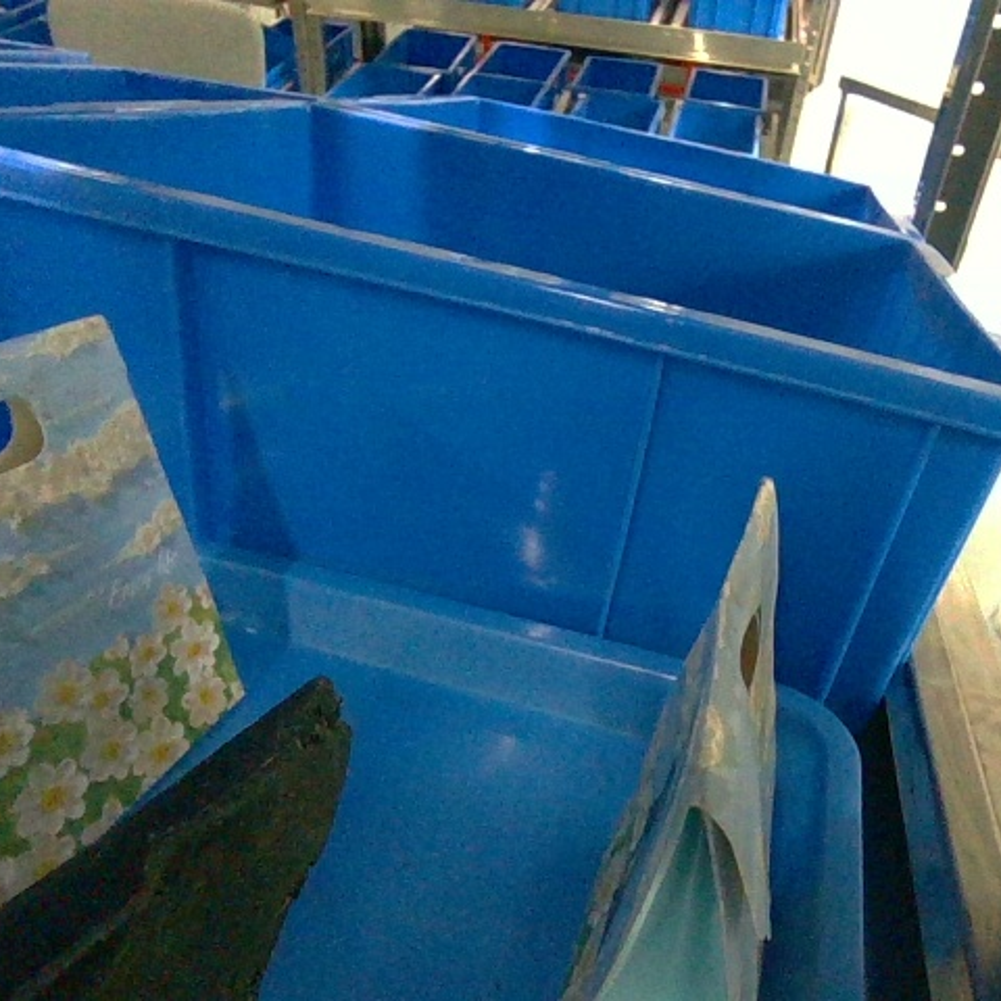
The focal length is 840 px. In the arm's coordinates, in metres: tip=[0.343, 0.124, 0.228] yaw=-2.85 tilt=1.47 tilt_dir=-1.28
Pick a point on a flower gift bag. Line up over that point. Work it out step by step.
Flower gift bag: at (84, 666)
Where the gripper would land: (646, 967)
Gap right in the picture ≈ -0.169 m
Gap up in the picture ≈ 0.111 m
Picture right, in the arm's axes = (cos(yaw), sin(yaw)) = (cos(-2.85), sin(-2.85)) = (-0.958, -0.287)
Picture up, in the arm's axes = (-sin(yaw), cos(yaw)) = (0.287, -0.958)
Move = gap right × picture right + gap up × picture up = -0.169 × (-0.958, -0.287) + 0.111 × (0.287, -0.958) = (0.194, -0.058) m
Target = tip + move = (0.343, 0.124) + (0.194, -0.058) = (0.537, 0.066) m
Length of the move = √(0.194² + (-0.058)²) = 0.202 m
Lined up to begin with (within 0.02 m)? 0.202 ≥ 0.02, so no
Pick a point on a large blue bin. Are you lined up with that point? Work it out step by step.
Large blue bin: at (593, 395)
Where the gripper would land: (646, 967)
Gap right in the picture ≈ -0.018 m
Gap up in the picture ≈ 0.206 m
Picture right, in the arm's axes = (cos(yaw), sin(yaw)) = (cos(-2.85), sin(-2.85)) = (-0.958, -0.287)
Picture up, in the arm's axes = (-sin(yaw), cos(yaw)) = (0.287, -0.958)
Move = gap right × picture right + gap up × picture up = -0.018 × (-0.958, -0.287) + 0.206 × (0.287, -0.958) = (0.076, -0.192) m
Target = tip + move = (0.343, 0.124) + (0.076, -0.192) = (0.419, -0.068) m
Length of the move = √(0.076² + (-0.192)²) = 0.206 m
Lined up (within 0.02 m)? 0.206 ≥ 0.02, so no
